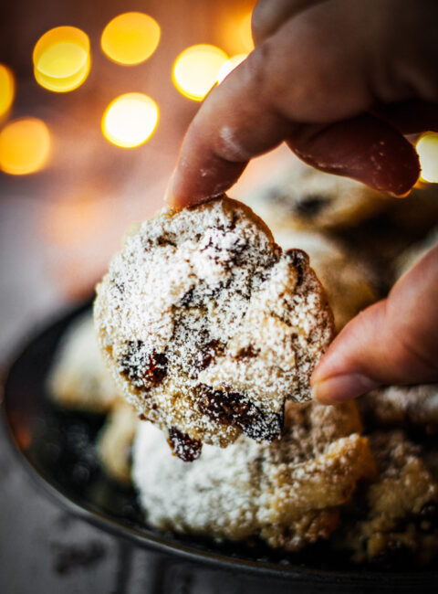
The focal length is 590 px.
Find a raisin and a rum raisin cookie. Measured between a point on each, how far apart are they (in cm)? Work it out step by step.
Raisin: at (240, 414), depth ≈ 13.9 cm
Rum raisin cookie: at (212, 325), depth ≈ 13.9 cm
Difference across the image ≈ 2.2 cm
Depth difference = 13.9 - 13.9 = 0.0 cm
Distance = √(difference across the image² + depth difference²) = √(2.2² + 0.0²) = 2.2 cm
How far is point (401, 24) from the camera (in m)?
0.116
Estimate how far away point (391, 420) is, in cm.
18.4
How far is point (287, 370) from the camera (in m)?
0.134
